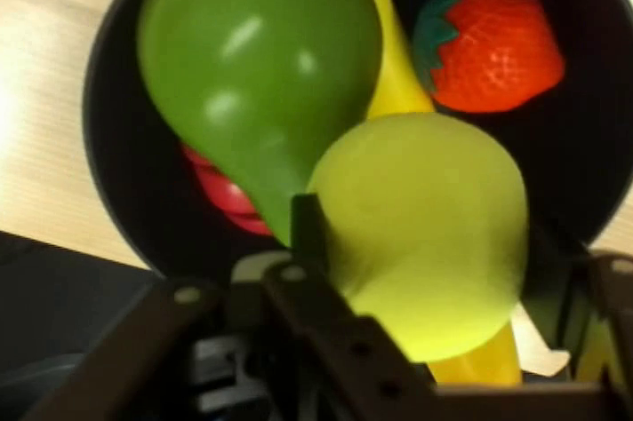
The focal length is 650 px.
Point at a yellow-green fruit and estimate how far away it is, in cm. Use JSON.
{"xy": [420, 219], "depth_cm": 14.8}
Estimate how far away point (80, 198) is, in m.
0.321
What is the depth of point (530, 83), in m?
0.248
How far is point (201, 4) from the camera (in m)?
0.183
